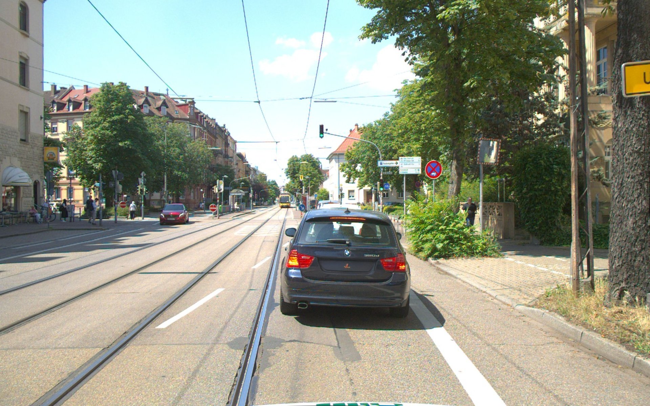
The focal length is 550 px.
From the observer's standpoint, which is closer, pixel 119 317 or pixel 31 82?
pixel 119 317

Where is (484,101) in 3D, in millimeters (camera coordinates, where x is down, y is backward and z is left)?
(-3288, -19174, -5404)

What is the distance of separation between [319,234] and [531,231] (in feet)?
45.5

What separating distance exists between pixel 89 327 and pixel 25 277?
5.88 meters

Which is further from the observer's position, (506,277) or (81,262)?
(81,262)

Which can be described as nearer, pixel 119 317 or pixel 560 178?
pixel 119 317

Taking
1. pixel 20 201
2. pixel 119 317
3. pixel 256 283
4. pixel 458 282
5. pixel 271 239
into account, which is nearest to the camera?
pixel 119 317

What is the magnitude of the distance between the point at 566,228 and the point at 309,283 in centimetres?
1442

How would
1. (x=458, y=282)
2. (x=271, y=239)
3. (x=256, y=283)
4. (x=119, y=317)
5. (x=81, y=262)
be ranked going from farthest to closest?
1. (x=271, y=239)
2. (x=81, y=262)
3. (x=458, y=282)
4. (x=256, y=283)
5. (x=119, y=317)

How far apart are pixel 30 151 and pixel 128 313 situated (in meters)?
34.6

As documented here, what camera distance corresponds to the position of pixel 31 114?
3722 cm

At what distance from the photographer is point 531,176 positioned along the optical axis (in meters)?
18.0

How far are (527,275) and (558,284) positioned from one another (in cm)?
145

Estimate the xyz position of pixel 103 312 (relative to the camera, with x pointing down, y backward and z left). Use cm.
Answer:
(151, -768, 319)

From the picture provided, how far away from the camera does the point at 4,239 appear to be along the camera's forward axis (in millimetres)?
25130

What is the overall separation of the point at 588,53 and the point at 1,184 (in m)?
34.6

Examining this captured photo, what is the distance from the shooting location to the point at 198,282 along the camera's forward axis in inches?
420

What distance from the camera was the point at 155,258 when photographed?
15.0m

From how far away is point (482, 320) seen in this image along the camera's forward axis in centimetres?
749

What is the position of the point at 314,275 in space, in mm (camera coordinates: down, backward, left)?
(893, -6780, 194)

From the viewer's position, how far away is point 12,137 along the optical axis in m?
34.6

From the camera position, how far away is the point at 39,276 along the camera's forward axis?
37.8 feet

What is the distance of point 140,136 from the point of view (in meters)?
57.6
